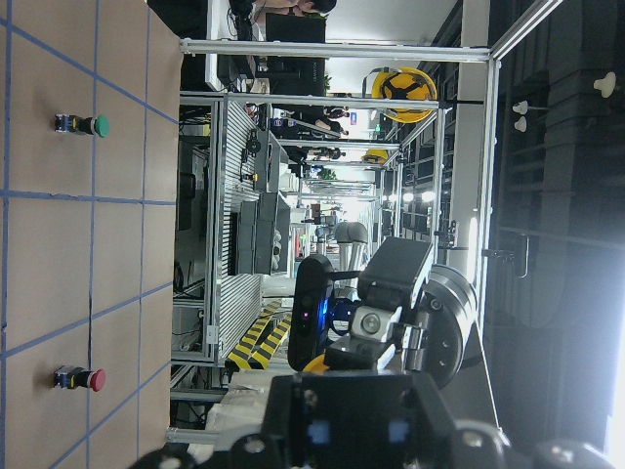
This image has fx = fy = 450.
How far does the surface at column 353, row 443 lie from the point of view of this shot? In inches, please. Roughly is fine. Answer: It's roughly 5 inches from the lens.
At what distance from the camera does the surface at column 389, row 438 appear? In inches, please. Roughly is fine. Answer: Maybe 5 inches.
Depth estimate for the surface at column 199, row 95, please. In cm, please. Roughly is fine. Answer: It's about 191 centimetres away.
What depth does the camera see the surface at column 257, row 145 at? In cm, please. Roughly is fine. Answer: Looks like 244 centimetres.
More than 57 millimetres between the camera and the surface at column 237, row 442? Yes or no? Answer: Yes.
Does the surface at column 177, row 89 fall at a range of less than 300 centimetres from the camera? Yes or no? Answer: Yes.
